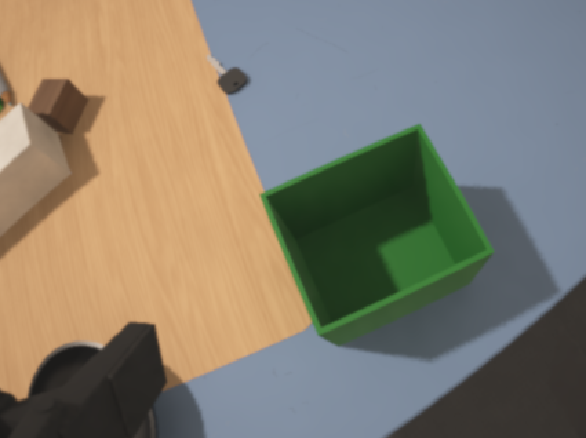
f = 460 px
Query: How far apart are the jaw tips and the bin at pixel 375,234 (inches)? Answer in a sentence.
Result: The bin at pixel 375,234 sits 7 in from the gripper's fingertips.
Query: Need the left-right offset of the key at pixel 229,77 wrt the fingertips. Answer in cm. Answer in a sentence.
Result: I need to move sideways to line up with the key at pixel 229,77, and the move is 10 cm left.
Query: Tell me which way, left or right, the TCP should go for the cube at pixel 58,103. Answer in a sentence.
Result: Horizontally, the cube at pixel 58,103 is offset from the gripper to the left.
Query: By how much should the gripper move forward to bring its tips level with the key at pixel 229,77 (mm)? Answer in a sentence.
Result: Only counting the approach direction, the key at pixel 229,77 is forward of the fingertip plane by 272 mm.
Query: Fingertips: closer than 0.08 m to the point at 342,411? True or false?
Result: False.
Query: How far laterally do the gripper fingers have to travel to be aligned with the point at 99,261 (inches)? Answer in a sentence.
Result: The arm's lateral step to align the jaws with the point at 99,261 is 8 in left.
